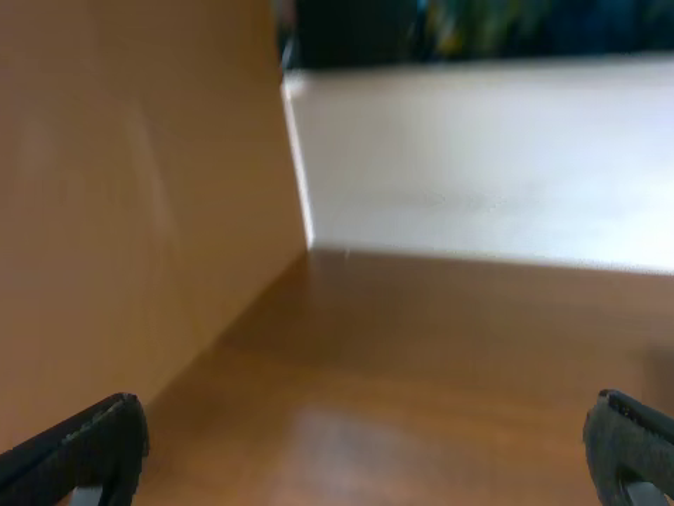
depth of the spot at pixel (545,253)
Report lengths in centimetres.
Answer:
In camera coordinates, the spot at pixel (545,253) has a depth of 92.1 cm.
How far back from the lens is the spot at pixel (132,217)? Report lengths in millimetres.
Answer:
The spot at pixel (132,217) appears at a camera distance of 644 mm.
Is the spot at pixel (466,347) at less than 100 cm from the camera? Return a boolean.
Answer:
true
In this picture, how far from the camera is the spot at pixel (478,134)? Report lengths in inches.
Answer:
The distance from the camera to the spot at pixel (478,134) is 34.3 in.
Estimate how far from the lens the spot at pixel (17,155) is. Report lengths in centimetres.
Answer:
The spot at pixel (17,155) appears at a camera distance of 50.1 cm.
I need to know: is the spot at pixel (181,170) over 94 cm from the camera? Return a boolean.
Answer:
false
